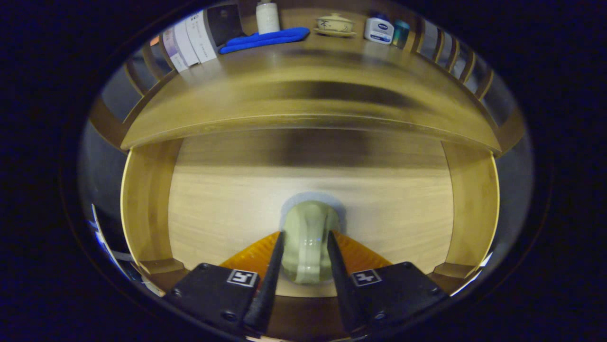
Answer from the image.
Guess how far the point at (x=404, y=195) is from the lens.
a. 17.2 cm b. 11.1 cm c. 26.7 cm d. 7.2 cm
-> a
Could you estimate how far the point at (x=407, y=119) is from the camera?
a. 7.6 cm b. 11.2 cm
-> a
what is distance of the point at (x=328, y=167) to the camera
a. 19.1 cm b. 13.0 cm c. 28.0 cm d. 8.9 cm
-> a
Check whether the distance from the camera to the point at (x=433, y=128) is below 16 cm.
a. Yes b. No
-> a
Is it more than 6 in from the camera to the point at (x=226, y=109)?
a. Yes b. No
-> b
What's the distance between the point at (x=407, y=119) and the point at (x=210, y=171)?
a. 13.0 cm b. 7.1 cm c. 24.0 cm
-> c
